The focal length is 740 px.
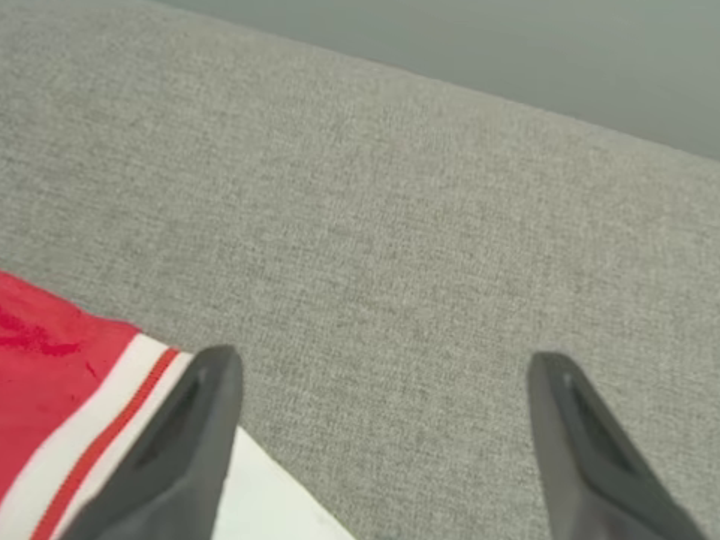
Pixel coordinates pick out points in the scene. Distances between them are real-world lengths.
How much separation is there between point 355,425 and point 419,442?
18 mm

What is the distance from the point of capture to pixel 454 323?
218 millimetres

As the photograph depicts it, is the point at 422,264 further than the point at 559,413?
Yes

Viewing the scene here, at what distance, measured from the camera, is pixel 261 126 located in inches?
9.99

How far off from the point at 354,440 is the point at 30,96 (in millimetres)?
154

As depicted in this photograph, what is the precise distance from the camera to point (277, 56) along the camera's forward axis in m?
0.282

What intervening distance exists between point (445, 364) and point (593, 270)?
0.068m

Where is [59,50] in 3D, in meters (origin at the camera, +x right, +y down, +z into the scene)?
(-0.104, -0.076, 0.257)

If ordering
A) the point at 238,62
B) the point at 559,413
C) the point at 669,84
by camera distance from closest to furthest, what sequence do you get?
the point at 559,413 → the point at 238,62 → the point at 669,84

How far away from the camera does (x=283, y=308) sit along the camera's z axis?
209mm

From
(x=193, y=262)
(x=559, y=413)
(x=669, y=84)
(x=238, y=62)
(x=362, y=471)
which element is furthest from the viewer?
(x=669, y=84)

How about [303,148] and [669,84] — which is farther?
[669,84]

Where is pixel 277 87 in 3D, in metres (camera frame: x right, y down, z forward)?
(-0.030, -0.066, 0.269)

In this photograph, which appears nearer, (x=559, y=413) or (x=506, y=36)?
(x=559, y=413)

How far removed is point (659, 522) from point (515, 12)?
42.4cm

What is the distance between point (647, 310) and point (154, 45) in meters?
0.195

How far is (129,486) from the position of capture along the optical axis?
0.270ft

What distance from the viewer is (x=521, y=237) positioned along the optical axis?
0.804 feet

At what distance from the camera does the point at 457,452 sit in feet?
0.638

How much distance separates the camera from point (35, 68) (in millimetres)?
249

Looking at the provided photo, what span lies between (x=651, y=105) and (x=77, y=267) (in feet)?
1.316

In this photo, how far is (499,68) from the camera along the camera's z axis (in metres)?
0.489

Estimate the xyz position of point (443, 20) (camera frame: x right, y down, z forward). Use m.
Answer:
(0.053, -0.157, 0.470)
